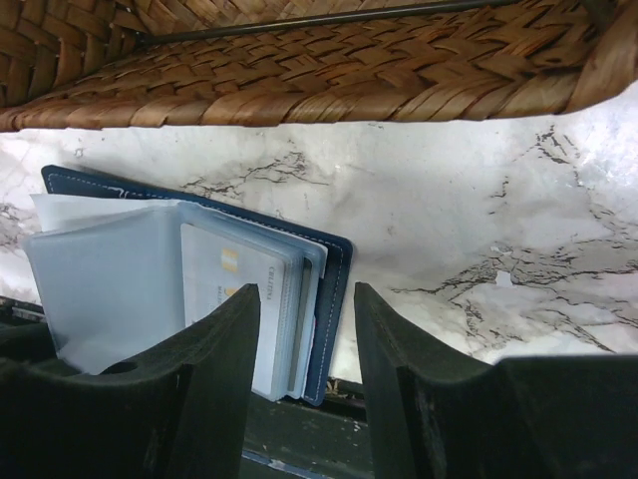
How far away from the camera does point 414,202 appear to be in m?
0.146

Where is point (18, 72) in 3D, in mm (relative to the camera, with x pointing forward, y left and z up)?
(115, 90, 50)

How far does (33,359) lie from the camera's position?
0.176 meters

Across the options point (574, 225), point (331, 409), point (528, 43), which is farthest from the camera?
point (331, 409)

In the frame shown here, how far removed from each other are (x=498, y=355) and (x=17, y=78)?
0.195m

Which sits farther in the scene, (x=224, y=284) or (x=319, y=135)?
(x=224, y=284)

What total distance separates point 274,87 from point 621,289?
134 mm

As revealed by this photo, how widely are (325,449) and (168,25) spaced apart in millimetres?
235

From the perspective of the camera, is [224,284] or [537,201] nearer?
[537,201]

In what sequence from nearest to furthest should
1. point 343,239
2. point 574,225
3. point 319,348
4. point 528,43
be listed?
1. point 528,43
2. point 574,225
3. point 343,239
4. point 319,348

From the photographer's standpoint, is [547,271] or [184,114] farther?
[547,271]

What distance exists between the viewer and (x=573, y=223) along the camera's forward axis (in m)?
0.129

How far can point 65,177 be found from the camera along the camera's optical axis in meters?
0.192

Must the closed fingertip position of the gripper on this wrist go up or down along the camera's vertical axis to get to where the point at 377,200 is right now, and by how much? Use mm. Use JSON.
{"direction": "up", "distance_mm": 36}

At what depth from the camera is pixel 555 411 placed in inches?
1.21

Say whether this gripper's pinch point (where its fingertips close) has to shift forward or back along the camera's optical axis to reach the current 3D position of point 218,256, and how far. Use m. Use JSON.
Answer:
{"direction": "forward", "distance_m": 0.027}

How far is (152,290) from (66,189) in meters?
0.067

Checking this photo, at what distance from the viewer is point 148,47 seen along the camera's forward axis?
0.150m

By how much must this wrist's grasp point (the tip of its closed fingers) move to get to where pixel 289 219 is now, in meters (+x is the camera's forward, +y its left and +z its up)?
(0.020, 0.008, 0.029)

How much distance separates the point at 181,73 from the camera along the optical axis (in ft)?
0.336

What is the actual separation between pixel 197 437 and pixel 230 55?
0.326ft

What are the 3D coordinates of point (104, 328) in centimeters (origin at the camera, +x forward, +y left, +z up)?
(19.7, 11.0, -4.4)

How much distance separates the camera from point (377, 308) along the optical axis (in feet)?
0.371

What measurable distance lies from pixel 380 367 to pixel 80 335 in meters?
0.179

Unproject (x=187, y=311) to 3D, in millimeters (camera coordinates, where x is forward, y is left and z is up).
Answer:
(201, 69, -36)

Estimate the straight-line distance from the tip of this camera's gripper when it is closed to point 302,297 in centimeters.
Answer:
2.3

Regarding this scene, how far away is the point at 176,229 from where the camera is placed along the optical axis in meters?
0.181
